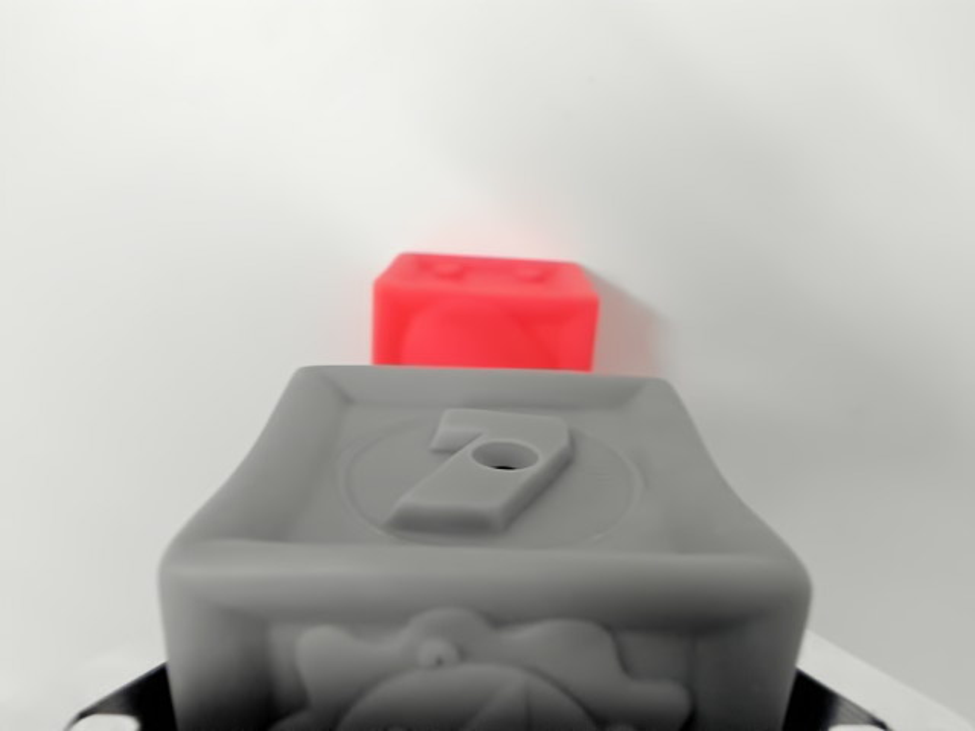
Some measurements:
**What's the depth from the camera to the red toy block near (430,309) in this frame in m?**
Approx. 0.183m

